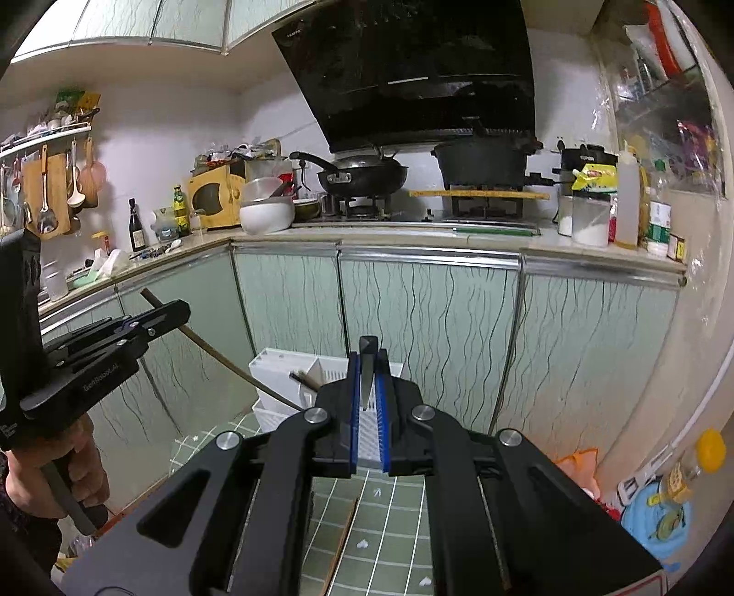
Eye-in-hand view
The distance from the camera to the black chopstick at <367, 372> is 11.6 cm.
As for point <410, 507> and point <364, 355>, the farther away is point <410, 507>.
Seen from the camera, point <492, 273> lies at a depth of 55.8 cm.
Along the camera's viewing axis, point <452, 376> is 69.1 cm out.
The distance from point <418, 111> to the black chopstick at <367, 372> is 109.1 cm.
